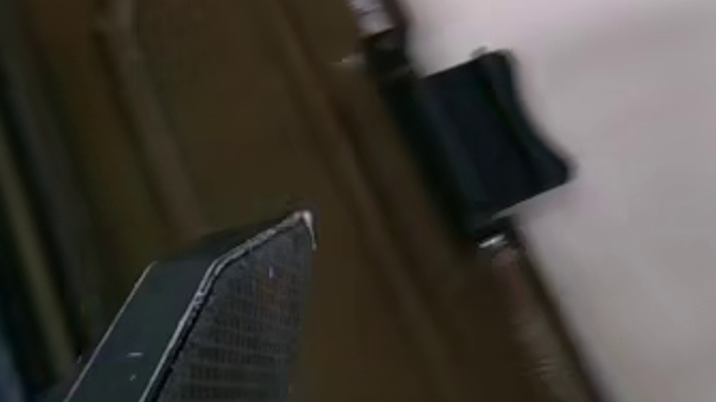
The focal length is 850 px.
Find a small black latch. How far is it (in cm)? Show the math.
Location: (479, 148)
Edge pixels: (444, 71), (517, 204)
Size in the image = √((517 - 444)² + (204 - 71)²) = 152 px
Physical size ≈ 3.1 cm
Distance from the camera = focal length × physical size / size in the image = 850 × 3.1 / 152 = 17.3 cm
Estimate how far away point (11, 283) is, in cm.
14.4
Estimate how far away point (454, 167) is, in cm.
16.2
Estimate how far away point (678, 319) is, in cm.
15.6
